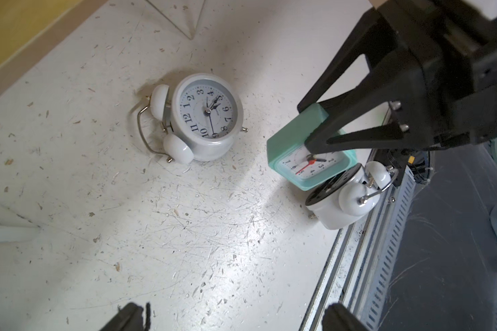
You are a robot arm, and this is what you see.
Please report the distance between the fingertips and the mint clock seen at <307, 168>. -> Around 0.145m.
